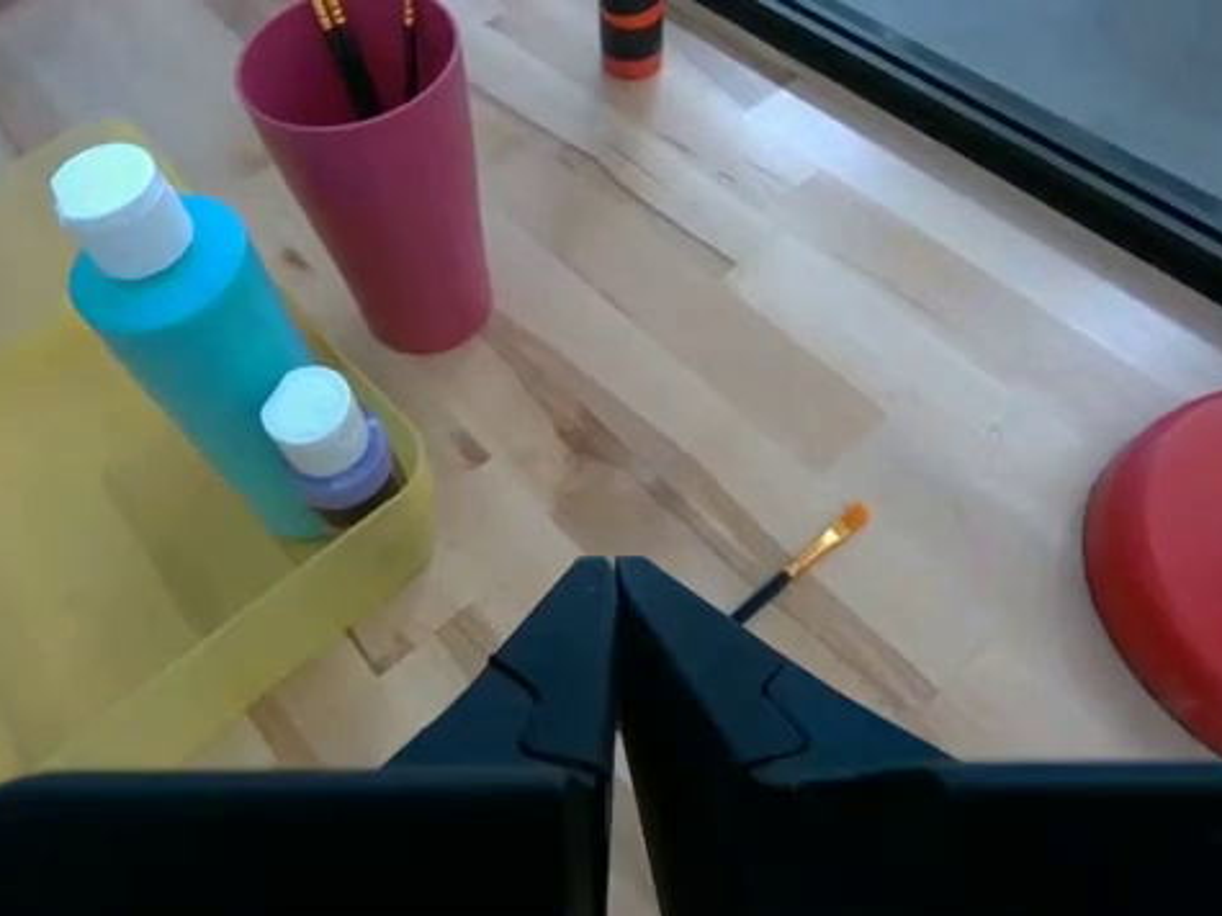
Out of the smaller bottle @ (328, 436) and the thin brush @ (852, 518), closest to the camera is the smaller bottle.
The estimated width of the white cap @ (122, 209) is 2.5 cm.
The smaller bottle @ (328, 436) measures 2.9 cm across.
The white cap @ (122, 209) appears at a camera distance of 19.7 cm.
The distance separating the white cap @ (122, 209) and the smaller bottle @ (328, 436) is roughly 7.5 cm.
